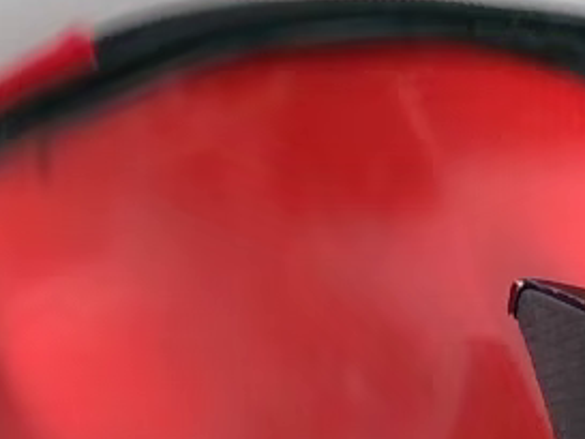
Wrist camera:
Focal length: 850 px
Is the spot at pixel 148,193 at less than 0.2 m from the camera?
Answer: Yes.
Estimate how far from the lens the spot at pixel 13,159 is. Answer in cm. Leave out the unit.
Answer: 10.6
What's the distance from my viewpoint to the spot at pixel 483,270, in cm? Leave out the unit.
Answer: 11.7
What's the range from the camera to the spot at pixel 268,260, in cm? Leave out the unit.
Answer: 11.1
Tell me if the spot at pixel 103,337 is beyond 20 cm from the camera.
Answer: No.
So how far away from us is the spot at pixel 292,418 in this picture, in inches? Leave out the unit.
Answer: 4.0
